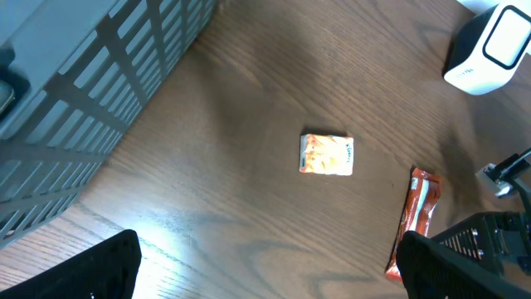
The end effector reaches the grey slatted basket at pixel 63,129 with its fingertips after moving one hundred thirty-one millimetres left, eight millimetres up and eighty-nine millimetres forward.
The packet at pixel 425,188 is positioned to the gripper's right.
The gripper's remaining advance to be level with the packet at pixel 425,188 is two hundred eighty-seven millimetres.
